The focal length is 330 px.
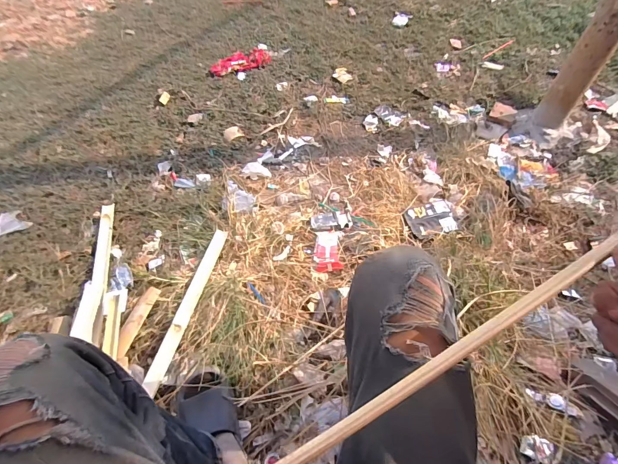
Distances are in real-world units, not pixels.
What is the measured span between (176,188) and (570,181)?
4.336 ft

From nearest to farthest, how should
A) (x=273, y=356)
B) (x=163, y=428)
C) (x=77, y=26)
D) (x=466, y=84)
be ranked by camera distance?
(x=163, y=428) < (x=273, y=356) < (x=466, y=84) < (x=77, y=26)

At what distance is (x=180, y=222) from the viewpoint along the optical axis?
101.9 centimetres

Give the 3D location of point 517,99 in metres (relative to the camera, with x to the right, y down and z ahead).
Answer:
(0.850, -0.538, 1.359)

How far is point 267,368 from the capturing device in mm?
775

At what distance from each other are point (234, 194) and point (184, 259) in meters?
0.249

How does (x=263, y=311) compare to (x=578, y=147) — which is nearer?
(x=263, y=311)

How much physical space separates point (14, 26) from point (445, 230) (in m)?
2.243

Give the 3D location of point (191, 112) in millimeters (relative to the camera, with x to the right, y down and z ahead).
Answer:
(-457, -466, 1299)

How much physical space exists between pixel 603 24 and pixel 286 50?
1.142 meters

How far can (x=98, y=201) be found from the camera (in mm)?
1057

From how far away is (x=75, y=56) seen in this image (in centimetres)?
152.5

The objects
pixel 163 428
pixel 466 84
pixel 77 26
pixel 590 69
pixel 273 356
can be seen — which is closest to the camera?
pixel 163 428

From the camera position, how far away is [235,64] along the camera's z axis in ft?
4.781

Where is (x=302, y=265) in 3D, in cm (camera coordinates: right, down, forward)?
(-1.9, 9.6, 94.7)

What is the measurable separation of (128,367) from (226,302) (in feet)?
0.824

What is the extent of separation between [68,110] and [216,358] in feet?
3.885

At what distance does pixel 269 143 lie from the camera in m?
1.239

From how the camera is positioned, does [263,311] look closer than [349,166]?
Yes

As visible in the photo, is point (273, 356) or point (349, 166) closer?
point (273, 356)

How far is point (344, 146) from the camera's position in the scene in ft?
4.119

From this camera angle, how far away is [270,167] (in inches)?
46.43

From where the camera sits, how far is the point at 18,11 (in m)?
1.771
